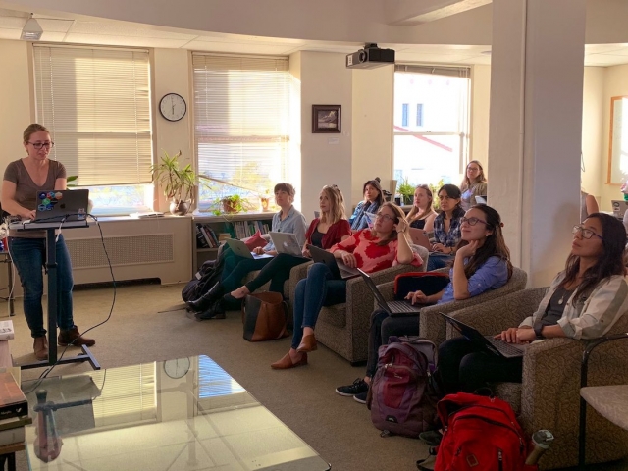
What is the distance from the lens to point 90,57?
23.8 feet

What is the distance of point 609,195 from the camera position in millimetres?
9555

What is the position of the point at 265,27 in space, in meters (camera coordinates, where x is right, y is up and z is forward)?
(-0.44, 1.87, 6.38)

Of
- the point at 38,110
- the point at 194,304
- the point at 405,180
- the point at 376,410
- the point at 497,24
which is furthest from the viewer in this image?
the point at 405,180

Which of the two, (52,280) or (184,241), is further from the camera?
(184,241)

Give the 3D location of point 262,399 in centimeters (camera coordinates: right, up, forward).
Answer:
(-30, -97, 416)

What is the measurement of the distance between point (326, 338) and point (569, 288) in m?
2.08

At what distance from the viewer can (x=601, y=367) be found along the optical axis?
3.18 meters

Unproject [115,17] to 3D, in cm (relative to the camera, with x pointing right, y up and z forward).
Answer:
(-157, 173, 560)

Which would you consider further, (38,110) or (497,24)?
(38,110)

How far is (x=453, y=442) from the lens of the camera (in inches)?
116

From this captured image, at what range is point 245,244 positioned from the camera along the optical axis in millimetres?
6000

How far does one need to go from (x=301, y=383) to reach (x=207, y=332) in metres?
1.45

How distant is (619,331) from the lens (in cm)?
317

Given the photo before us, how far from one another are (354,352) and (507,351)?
5.02 ft

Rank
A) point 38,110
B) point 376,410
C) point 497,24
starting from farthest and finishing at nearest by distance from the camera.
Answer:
1. point 38,110
2. point 497,24
3. point 376,410

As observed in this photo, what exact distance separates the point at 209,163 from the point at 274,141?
0.79 metres

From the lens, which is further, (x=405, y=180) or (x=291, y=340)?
(x=405, y=180)

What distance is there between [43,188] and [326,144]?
388cm

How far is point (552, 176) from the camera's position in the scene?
4359mm

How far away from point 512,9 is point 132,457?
3385mm

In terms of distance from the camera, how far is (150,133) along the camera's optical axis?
7.61 m

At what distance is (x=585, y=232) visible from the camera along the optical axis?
129 inches
